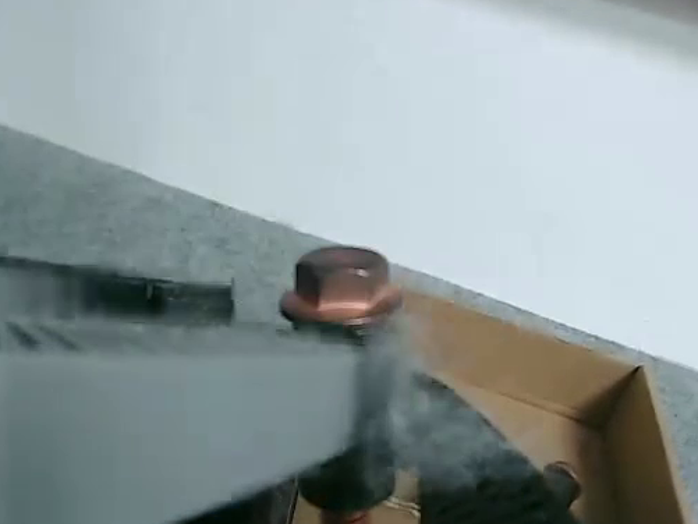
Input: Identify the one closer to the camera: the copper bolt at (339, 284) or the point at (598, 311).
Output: copper bolt at (339, 284)
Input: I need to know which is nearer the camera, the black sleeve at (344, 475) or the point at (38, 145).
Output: black sleeve at (344, 475)
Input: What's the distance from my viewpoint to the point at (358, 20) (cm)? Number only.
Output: 47.8
